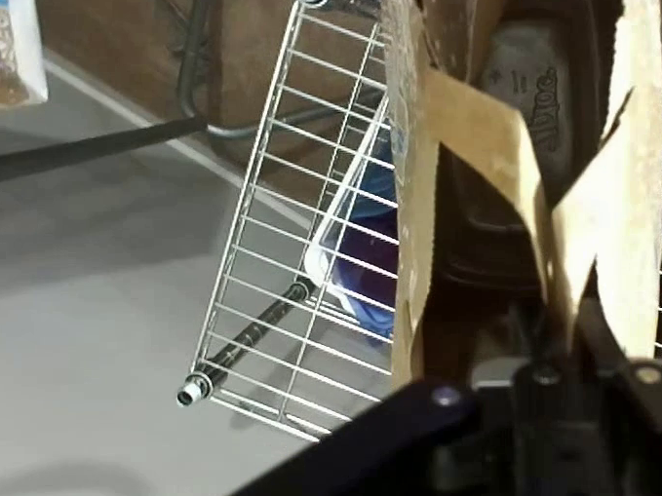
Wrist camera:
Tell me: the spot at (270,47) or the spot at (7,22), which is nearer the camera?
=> The spot at (7,22).
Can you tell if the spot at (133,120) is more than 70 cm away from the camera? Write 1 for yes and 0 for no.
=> 1
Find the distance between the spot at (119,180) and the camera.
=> 135 cm.
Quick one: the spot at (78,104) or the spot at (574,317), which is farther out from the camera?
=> The spot at (78,104).
